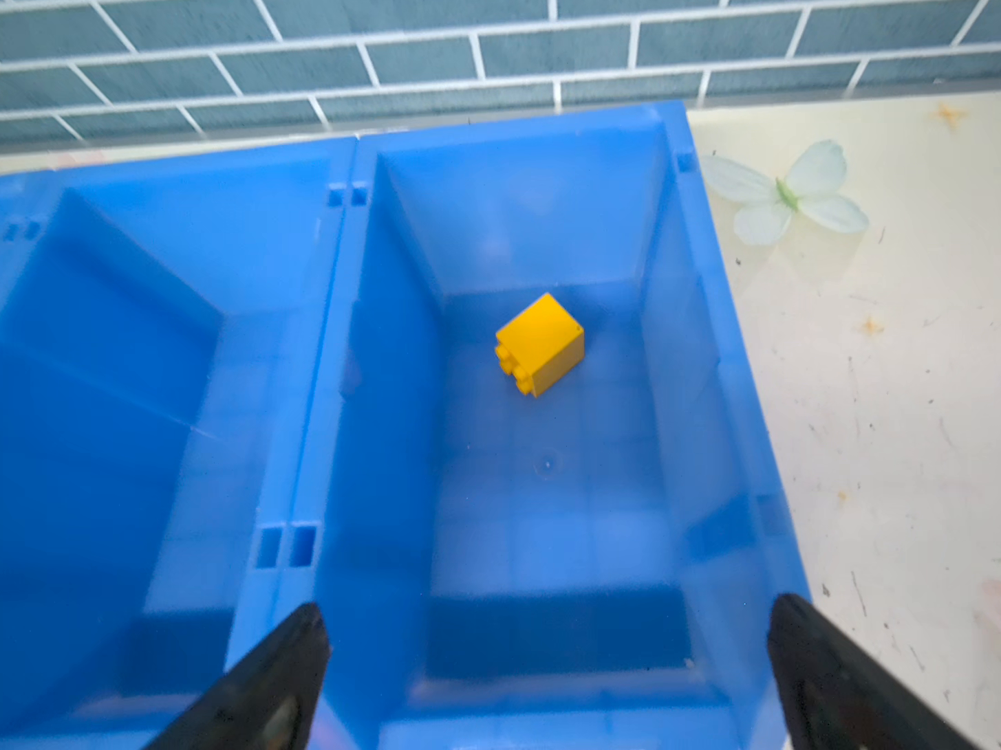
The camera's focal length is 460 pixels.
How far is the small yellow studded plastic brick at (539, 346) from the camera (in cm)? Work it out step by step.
Actual span ~ 4.1 cm
Edges: (515, 317), (563, 374)
Span in the image = sqrt((563 - 515)**2 + (374 - 317)**2) = 75 px
Depth = focal length * actual span / span in the image = 460 * 4.1 / 75 = 25.1 cm
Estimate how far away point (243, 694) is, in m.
0.070
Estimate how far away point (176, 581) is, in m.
0.243
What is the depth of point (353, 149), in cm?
21.9
